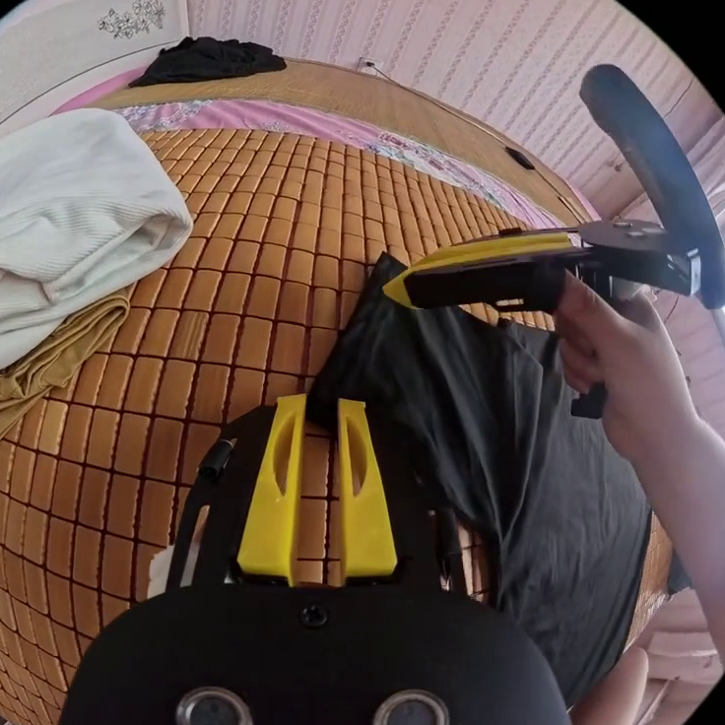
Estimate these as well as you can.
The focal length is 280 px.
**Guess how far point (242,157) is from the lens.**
31.7 cm

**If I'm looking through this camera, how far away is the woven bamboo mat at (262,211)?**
27.2 cm

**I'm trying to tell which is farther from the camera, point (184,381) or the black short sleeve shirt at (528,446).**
the black short sleeve shirt at (528,446)

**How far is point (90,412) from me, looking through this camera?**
13.7 cm

